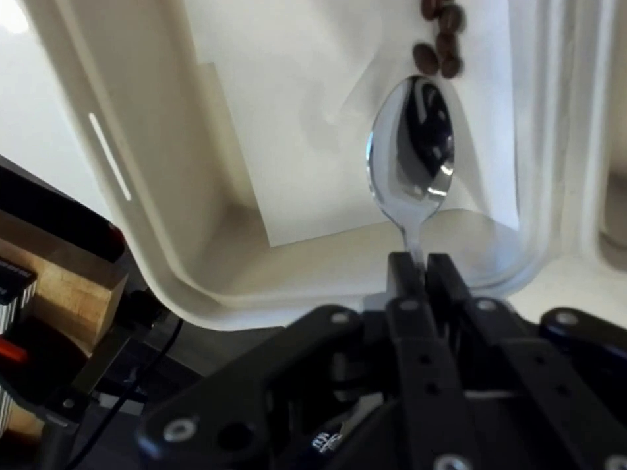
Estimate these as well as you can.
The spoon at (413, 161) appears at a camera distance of 17.5 centimetres.
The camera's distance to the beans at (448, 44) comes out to 17.5 centimetres.
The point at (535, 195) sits 17.6 centimetres from the camera.
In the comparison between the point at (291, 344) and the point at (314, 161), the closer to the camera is the point at (291, 344).
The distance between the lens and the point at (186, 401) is 9.2 centimetres.
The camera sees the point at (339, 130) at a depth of 20.3 centimetres.
